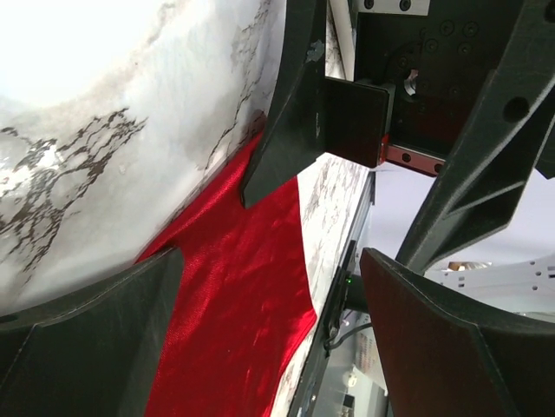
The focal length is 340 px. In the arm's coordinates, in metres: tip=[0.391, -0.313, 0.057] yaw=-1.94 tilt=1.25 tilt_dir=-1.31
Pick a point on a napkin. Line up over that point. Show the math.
Napkin: pixel (234, 295)
Going straight down, the gripper lands at: (194, 243)
Offset right in the image ≈ 0.039 m
Offset up in the image ≈ -0.049 m
Image right, in the arm's axes = (cos(yaw), sin(yaw)) = (cos(-1.94), sin(-1.94)) = (-0.361, -0.933)
Image up, in the arm's axes = (-sin(yaw), cos(yaw)) = (0.933, -0.361)
Move = offset right × image right + offset up × image up = 0.039 × (-0.361, -0.933) + (-0.049) × (0.933, -0.361) = (-0.060, -0.019) m
New position = tip + move = (0.391, -0.313) + (-0.060, -0.019) = (0.331, -0.332) m
Distance to move = √((-0.060)² + (-0.019)²) = 0.063 m
Lined up to begin with (within 0.02 m)? 0.063 ≥ 0.02, so no
